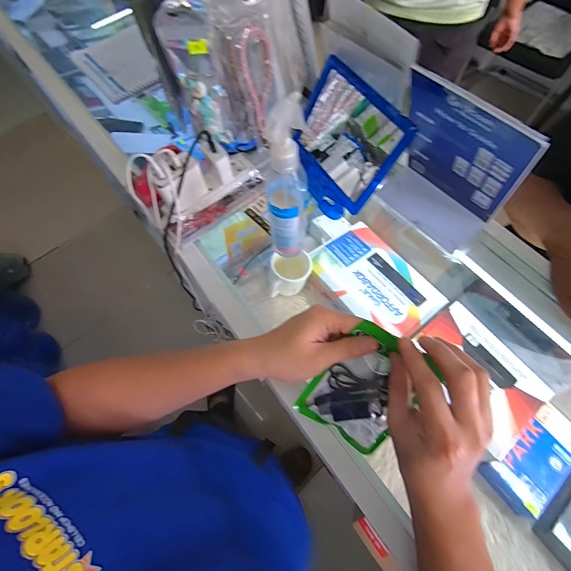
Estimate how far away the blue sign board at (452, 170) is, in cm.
40.4
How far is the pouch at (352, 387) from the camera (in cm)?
32.3
